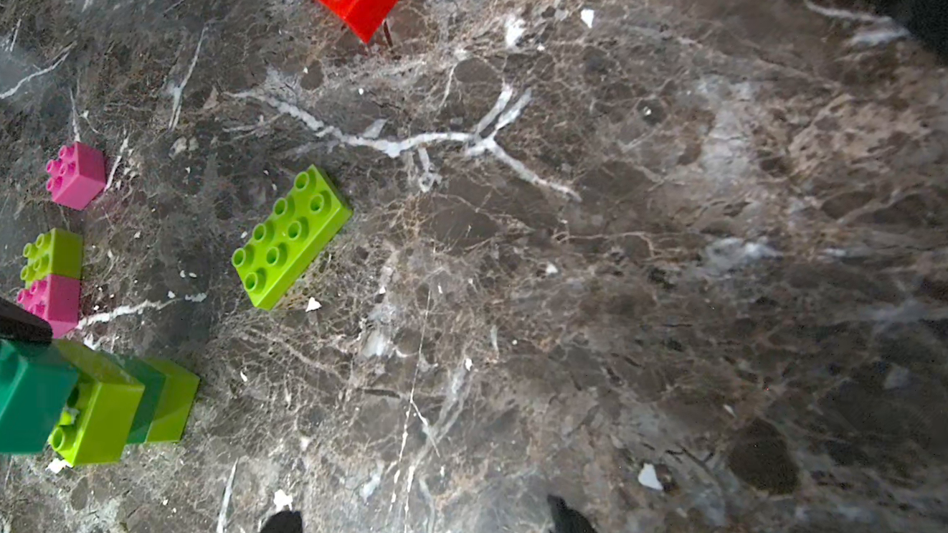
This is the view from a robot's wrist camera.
[request] Suppose the small pink brick at x=75, y=171 gets packed so it sits right over the green toy block at x=309, y=215. In the photo, does the small pink brick at x=75, y=171 move left or right?
[reply] Right.
[request] Imagine looking back at the camera from the far side of the scene. Would the green toy block at x=309, y=215 be on your left or right compared to the small pink brick at x=75, y=171?
[reply] Left.
